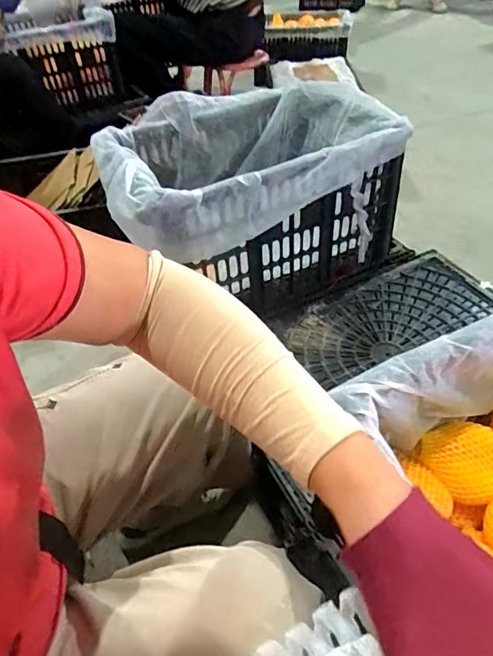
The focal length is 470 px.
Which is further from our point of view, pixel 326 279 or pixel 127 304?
pixel 326 279

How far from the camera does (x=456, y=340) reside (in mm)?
466

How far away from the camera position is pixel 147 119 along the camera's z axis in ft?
3.31

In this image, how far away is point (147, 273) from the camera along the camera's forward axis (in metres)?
0.33

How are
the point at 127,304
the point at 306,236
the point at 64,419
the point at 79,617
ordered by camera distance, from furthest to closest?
the point at 306,236, the point at 64,419, the point at 79,617, the point at 127,304

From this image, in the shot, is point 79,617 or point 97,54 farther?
point 97,54

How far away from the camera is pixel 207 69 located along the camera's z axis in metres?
2.23

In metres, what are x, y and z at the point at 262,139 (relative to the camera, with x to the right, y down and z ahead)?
(0.037, -0.441, 1.089)

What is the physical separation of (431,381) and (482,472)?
16.4 centimetres

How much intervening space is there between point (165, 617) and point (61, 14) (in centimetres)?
258.8

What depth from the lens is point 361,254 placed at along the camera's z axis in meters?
0.99

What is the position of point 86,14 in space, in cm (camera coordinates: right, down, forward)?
(-68.7, -134.8, 199.8)

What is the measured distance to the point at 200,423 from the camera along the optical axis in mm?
550

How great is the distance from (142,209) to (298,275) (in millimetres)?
374

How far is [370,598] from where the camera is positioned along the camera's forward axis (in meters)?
0.21

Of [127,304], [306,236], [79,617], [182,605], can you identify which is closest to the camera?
[127,304]

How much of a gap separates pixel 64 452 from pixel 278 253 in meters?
0.54

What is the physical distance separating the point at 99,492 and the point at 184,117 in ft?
2.59

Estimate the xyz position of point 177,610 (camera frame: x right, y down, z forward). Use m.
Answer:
(-0.053, 0.218, 0.359)

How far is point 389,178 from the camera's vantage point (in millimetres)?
889

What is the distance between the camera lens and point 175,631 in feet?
1.13

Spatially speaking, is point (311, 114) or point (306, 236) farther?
point (311, 114)

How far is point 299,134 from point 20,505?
1.02 meters
